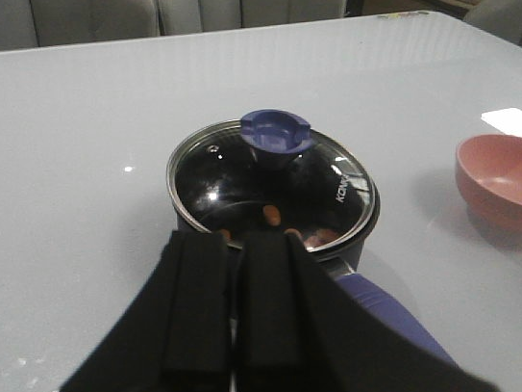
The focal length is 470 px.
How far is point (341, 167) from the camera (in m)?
0.421
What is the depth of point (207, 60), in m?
0.813
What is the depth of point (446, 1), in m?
1.663
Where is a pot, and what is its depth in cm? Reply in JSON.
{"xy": [237, 156], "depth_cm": 45.9}
